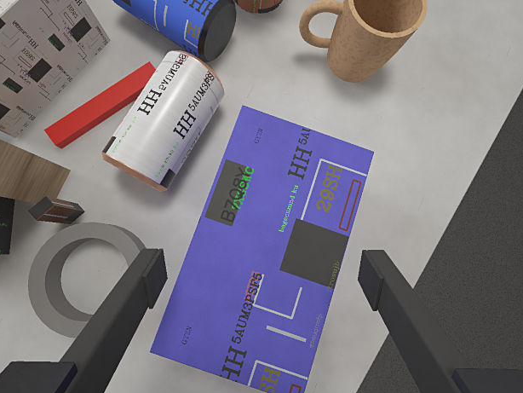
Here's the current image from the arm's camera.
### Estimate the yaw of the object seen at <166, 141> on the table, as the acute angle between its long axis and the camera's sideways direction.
62°

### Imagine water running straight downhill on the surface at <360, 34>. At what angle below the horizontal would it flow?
89°

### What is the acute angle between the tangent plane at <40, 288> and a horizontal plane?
1°

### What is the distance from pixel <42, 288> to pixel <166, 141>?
178 millimeters

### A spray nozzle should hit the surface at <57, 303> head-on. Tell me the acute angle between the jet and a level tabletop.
1°

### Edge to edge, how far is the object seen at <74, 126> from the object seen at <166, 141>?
16 millimeters

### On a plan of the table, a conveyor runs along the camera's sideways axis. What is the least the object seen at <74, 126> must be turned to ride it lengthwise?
38°

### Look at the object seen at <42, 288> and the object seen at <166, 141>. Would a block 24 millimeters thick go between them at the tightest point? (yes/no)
Yes

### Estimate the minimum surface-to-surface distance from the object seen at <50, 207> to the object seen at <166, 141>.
55 millimeters

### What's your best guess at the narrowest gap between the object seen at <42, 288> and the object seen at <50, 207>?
9 millimeters

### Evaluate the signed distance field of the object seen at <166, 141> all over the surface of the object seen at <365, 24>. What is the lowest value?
102 millimeters

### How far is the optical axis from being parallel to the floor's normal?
11°

